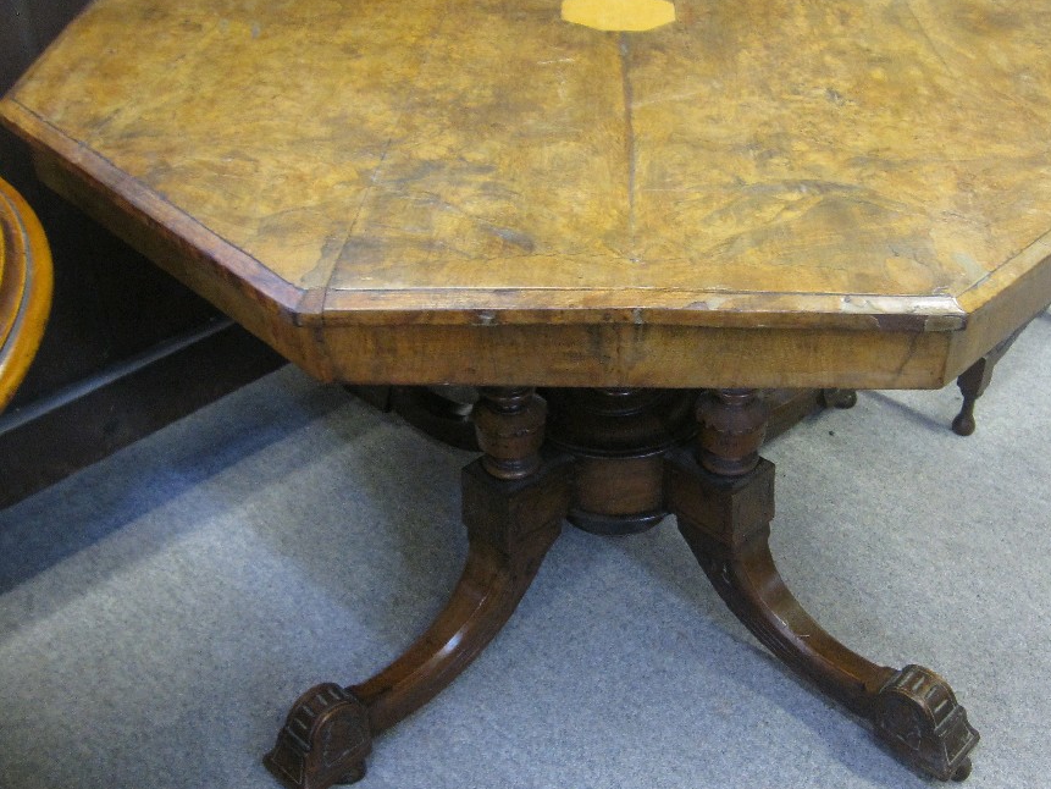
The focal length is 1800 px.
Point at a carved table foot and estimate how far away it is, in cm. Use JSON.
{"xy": [773, 610], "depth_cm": 167.8}
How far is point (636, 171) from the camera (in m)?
1.37
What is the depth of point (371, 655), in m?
1.73
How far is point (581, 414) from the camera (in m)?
1.71
